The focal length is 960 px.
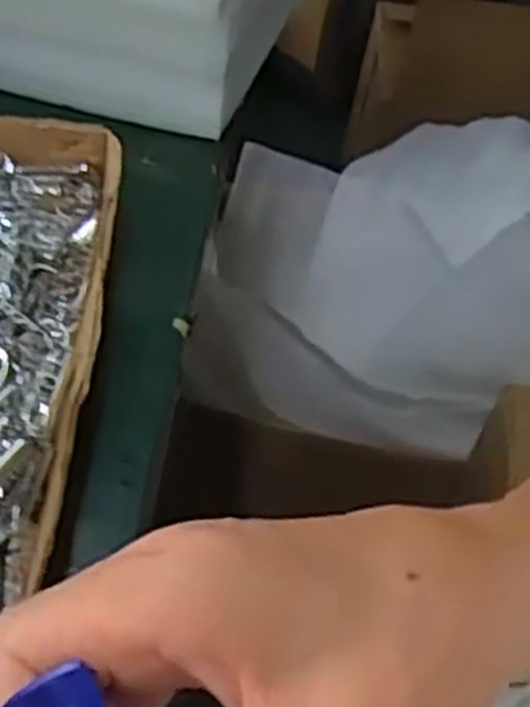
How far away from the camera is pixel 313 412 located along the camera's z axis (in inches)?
35.33

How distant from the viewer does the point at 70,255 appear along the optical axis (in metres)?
0.48

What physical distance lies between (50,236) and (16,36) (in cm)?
17.0

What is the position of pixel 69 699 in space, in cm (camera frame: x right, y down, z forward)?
(-4.2, 7.4, 19.8)

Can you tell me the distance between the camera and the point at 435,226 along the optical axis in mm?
994

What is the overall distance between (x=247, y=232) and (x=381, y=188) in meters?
0.16

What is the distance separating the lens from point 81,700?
19.8cm

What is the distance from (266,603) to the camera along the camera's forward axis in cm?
20.2

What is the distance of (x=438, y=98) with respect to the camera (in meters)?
1.60

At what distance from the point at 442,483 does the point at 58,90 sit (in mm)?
512

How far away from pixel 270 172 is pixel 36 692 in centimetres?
102.9

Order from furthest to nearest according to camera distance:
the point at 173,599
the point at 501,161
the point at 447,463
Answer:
the point at 501,161 > the point at 447,463 > the point at 173,599

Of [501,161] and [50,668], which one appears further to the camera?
[501,161]

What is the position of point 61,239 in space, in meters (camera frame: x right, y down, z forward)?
(-0.104, -0.058, 0.482)

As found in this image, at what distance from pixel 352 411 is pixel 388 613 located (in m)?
0.68

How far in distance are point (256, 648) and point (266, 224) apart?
3.173 feet

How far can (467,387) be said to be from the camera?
0.85m

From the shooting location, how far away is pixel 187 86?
0.58m

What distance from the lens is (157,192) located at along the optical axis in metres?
0.58

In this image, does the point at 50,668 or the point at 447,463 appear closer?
the point at 50,668

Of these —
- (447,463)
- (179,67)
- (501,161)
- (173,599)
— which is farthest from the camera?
(501,161)

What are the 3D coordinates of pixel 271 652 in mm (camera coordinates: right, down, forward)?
(1, 63, 200)
